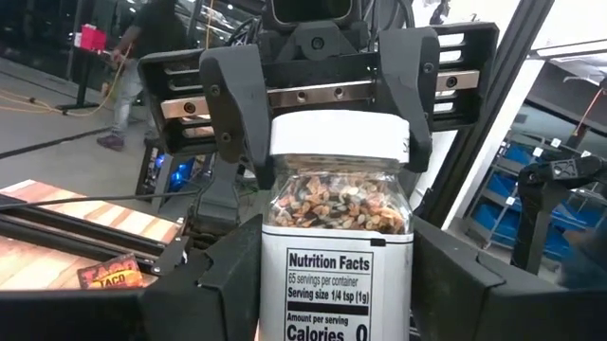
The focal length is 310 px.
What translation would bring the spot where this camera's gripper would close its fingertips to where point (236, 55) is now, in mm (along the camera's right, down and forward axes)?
(-42, -73, 32)

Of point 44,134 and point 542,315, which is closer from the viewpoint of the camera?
point 542,315

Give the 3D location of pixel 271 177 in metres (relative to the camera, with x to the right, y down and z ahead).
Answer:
(-0.011, 0.001, 0.102)

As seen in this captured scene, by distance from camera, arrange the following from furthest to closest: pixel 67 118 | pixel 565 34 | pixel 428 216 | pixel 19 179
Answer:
1. pixel 67 118
2. pixel 565 34
3. pixel 19 179
4. pixel 428 216

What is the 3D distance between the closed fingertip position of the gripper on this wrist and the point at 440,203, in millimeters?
467

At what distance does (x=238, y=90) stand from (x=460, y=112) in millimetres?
132

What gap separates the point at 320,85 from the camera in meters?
0.167

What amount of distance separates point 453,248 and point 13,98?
5.101 metres

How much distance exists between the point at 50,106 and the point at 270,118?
4.911m

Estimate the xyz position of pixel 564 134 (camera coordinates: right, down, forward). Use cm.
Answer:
(299.7, -45.5, 350.9)

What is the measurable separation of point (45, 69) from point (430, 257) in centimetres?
575.5

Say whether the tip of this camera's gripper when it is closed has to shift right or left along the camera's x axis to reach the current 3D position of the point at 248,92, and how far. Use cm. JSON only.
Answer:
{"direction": "left", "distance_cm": 3.4}

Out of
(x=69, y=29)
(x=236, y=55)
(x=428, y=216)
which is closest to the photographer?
(x=236, y=55)

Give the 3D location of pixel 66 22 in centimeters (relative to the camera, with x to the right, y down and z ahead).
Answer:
(-323.6, -205.4, 412.6)

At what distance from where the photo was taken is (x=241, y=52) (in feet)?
0.465

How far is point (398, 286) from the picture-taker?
3.27 inches

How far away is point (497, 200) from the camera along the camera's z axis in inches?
159.03

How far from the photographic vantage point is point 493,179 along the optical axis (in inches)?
162.46

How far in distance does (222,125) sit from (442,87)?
4.77 inches

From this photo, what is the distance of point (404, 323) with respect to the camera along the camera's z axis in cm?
8.4

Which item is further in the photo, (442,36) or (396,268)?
(442,36)

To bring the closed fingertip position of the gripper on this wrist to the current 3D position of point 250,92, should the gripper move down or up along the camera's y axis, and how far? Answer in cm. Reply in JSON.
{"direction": "up", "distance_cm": 5.4}

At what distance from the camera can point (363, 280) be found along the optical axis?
0.081m

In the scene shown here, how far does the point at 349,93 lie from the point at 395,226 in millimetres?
102

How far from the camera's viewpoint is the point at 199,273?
0.064 meters

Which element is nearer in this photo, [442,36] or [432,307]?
[432,307]

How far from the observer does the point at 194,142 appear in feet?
0.603
